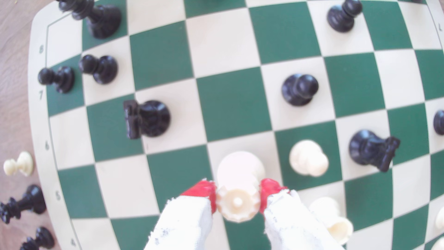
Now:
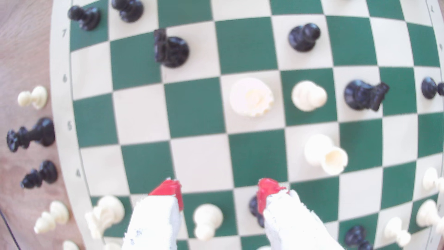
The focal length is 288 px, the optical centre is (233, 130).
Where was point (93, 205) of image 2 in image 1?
out of view
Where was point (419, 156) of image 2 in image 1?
[432, 198]
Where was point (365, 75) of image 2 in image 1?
[372, 123]
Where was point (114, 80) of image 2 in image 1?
[94, 151]
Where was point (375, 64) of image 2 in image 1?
[383, 107]
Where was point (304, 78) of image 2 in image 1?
[303, 137]
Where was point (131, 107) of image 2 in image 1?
[115, 180]
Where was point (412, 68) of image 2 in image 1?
[423, 104]
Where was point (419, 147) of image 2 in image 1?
[432, 189]
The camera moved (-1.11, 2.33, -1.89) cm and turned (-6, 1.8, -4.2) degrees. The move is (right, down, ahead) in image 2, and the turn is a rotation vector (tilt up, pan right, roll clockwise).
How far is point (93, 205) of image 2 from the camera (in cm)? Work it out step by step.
Match in image 1: out of view, so can't triangulate
Depth by eye: about 18.9 cm
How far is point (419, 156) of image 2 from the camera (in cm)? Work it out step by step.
Match in image 1: (432, 198)
Lens distortion: too large to triangulate
Depth by eye: about 18.4 cm
